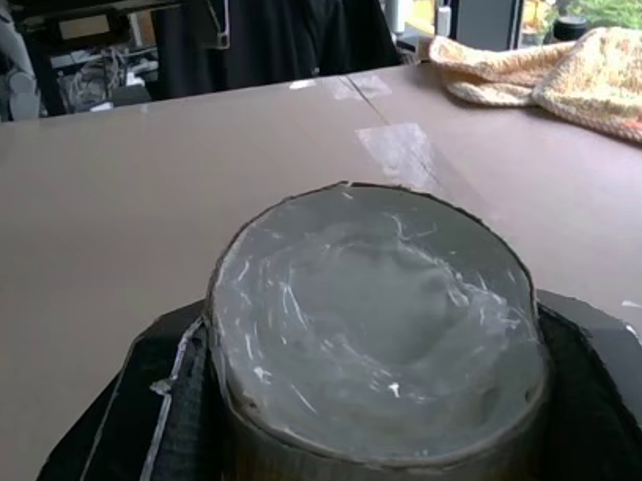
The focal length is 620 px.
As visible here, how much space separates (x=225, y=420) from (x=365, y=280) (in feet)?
0.091

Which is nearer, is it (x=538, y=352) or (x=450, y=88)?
(x=538, y=352)

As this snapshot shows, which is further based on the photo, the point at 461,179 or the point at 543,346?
the point at 461,179

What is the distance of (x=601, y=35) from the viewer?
1.972 ft

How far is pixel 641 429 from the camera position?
0.200 feet

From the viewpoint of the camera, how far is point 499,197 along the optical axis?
0.456 m

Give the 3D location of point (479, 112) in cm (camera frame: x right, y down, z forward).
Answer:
(14.8, -12.0, 58.1)

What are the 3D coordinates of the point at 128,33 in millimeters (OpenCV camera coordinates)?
(-86, -92, 271)

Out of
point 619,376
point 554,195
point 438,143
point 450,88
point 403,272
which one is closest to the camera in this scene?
point 619,376

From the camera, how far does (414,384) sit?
0.077m

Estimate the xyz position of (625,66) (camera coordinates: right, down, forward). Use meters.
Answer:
(0.286, -0.163, 0.580)

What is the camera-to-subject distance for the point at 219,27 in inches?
9.05

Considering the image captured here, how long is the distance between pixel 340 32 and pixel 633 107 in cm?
68.3

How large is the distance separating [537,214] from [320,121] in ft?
0.775

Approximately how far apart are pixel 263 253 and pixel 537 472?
48mm

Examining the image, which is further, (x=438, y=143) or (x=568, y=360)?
(x=438, y=143)

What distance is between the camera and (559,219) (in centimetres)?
42.7

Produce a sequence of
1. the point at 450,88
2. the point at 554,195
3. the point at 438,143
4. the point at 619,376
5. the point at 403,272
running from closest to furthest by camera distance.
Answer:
the point at 619,376 < the point at 403,272 < the point at 554,195 < the point at 438,143 < the point at 450,88

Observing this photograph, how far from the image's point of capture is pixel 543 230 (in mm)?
417

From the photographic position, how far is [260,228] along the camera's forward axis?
0.095 metres

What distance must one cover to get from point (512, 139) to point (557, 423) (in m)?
0.485

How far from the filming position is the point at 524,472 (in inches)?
3.03

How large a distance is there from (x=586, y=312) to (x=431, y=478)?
0.032 m
